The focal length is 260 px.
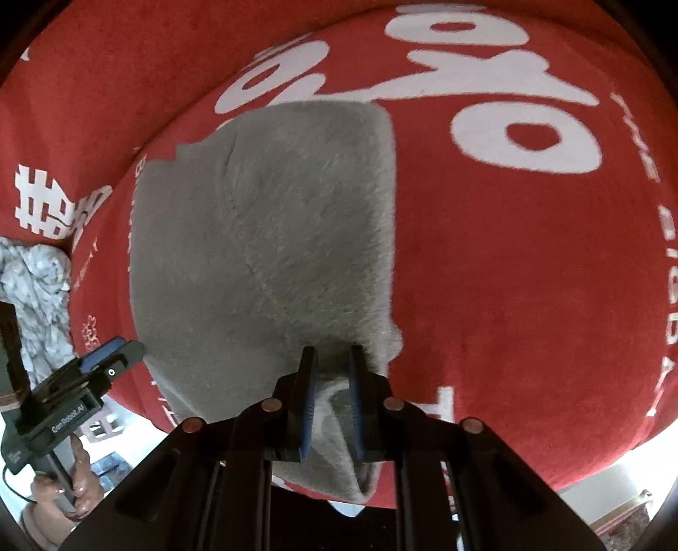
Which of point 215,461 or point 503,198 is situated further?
point 503,198

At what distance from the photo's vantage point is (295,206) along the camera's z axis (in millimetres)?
125

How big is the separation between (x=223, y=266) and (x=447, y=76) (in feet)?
0.642

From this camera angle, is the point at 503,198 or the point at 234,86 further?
the point at 234,86

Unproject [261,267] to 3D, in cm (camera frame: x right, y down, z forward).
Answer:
(-3.7, -0.8, 12.7)

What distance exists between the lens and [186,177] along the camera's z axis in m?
0.166

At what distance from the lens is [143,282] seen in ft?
0.540

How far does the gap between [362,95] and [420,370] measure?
18.8 cm

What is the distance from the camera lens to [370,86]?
149 mm

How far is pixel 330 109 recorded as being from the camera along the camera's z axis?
0.407ft

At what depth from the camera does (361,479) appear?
114 millimetres

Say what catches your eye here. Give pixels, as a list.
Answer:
- pale crumpled garment (34, 293)

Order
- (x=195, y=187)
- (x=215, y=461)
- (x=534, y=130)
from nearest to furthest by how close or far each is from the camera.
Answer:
(x=215, y=461)
(x=534, y=130)
(x=195, y=187)

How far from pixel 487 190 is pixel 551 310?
0.079 meters

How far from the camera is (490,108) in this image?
11.8 cm

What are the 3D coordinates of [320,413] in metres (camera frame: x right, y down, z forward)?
(-0.007, 0.063, 0.118)

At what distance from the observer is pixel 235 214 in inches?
5.31

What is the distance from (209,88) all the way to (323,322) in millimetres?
296
